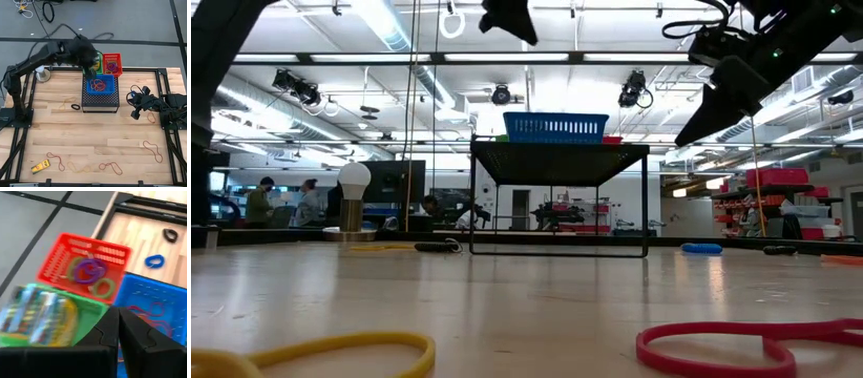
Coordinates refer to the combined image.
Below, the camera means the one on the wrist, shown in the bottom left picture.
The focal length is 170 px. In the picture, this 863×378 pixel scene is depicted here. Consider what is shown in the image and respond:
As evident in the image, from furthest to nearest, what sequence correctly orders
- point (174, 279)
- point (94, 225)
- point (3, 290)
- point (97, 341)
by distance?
point (94, 225)
point (3, 290)
point (174, 279)
point (97, 341)

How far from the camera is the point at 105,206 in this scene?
1.78 meters

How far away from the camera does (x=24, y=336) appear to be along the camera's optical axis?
22.5 cm

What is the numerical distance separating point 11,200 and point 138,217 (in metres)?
2.08

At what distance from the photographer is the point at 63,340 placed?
0.26 meters

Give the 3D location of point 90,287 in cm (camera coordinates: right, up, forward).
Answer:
(-0.6, -0.7, 32.9)

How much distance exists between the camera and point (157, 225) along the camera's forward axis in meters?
0.56

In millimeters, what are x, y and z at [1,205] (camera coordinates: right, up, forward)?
(-1108, 954, 2096)

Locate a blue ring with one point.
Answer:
(155, 260)

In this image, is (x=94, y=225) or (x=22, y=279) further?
(x=94, y=225)

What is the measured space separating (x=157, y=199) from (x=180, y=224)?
0.415 ft

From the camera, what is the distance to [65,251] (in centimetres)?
36.3

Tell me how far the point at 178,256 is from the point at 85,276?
321mm

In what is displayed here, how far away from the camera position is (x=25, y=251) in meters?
1.71

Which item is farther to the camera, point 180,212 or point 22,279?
point 22,279

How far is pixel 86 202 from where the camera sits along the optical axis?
187.2cm

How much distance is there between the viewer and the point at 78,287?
344 millimetres

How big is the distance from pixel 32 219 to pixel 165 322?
1961 millimetres
